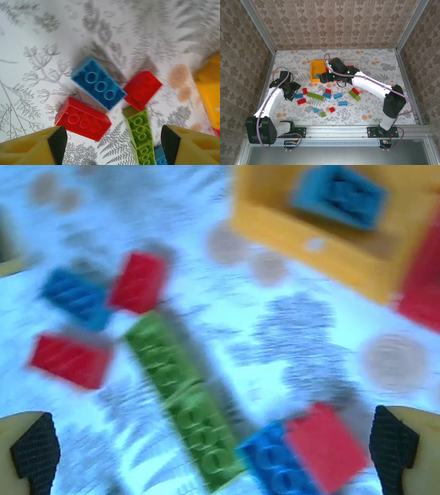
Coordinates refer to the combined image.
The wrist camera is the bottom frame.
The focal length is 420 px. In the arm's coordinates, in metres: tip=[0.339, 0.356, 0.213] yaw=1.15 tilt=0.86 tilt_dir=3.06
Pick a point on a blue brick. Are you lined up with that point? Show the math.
Blue brick: at (339, 192)
Spot straight below the gripper: (317, 423)
Error right in the image ≈ 0.031 m
Error up in the image ≈ 0.144 m
Image right, in the arm's axes = (cos(yaw), sin(yaw)) = (cos(1.15), sin(1.15)) = (0.408, 0.913)
Image up, in the arm's axes = (-sin(yaw), cos(yaw)) = (-0.913, 0.408)
Move = error right × image right + error up × image up = 0.031 × (0.408, 0.913) + 0.144 × (-0.913, 0.408) = (-0.119, 0.087) m
Goal = tip + move = (0.339, 0.356) + (-0.119, 0.087) = (0.220, 0.443) m
Distance to move = √((-0.119)² + 0.087²) = 0.147 m
Lined up (within 0.02 m)? 0.147 ≥ 0.02, so no
